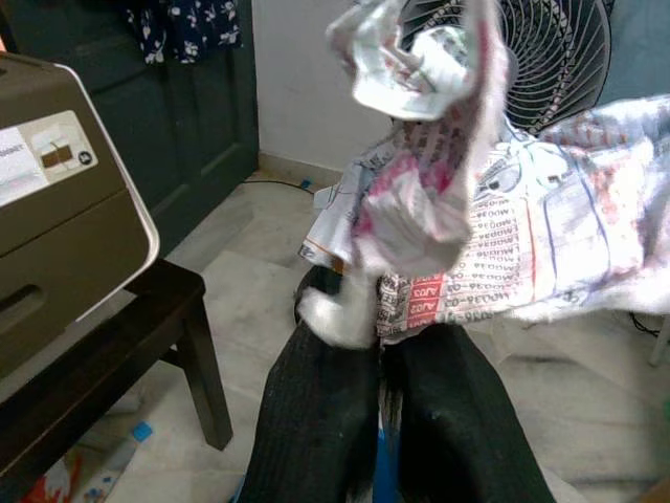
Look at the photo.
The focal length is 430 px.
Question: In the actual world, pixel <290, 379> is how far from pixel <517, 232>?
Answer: Approximately 41mm.

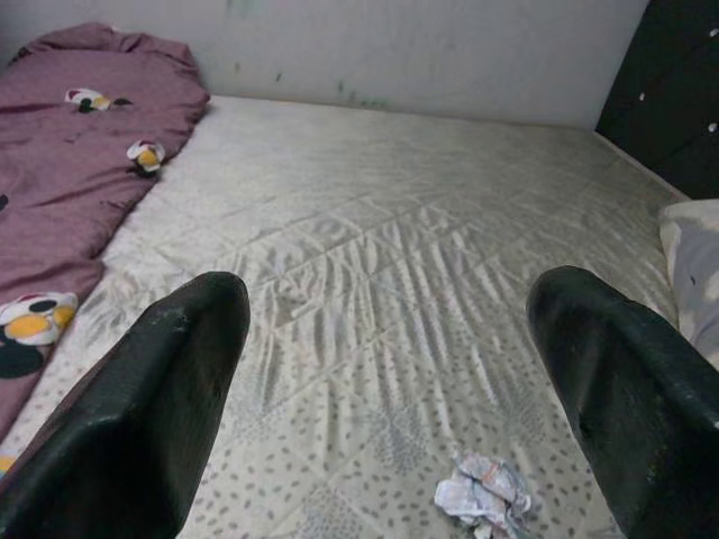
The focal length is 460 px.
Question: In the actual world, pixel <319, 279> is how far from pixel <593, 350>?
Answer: Approximately 623mm.

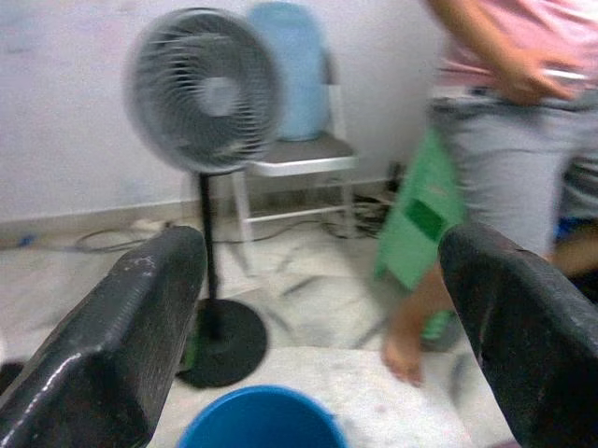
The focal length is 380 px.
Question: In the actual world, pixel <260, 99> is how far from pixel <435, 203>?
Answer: Approximately 582mm.

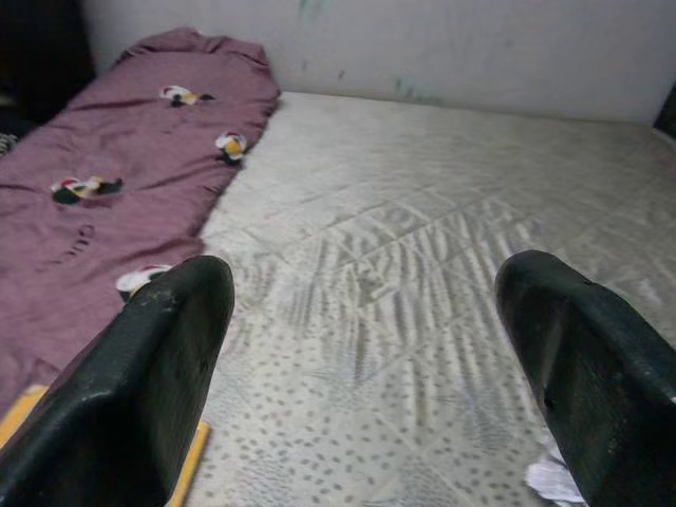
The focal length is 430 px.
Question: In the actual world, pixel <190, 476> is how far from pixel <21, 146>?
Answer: Approximately 803mm.

